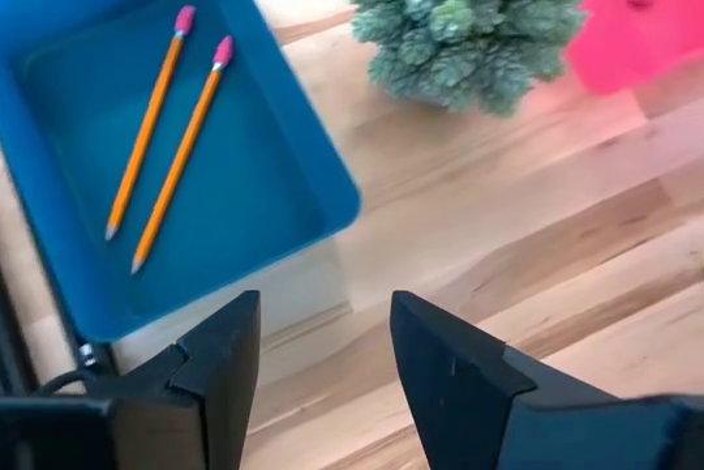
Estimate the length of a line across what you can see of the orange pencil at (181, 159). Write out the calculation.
Actual size ≈ 19.7 cm
Edges: (136, 271), (230, 38)
Apparent size = √((230 - 136)² + (271 - 38)²) = 251 px
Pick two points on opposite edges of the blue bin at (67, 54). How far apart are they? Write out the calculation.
Actual size ≈ 18.8 cm
Edges: (14, 180), (279, 50)
Apparent size = √((279 - 14)² + (180 - 50)²) = 295 px
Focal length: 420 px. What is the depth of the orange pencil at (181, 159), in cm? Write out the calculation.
Depth = focal length × actual size / apparent size = 420 × 19.7 / 251 = 33.0 cm
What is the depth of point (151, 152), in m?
0.328
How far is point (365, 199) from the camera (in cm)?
33.1
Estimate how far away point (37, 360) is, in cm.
29.8
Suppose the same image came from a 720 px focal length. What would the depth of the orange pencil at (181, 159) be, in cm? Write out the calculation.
Depth = focal length × actual size / apparent size = 720 × 19.7 / 251 = 56.5 cm
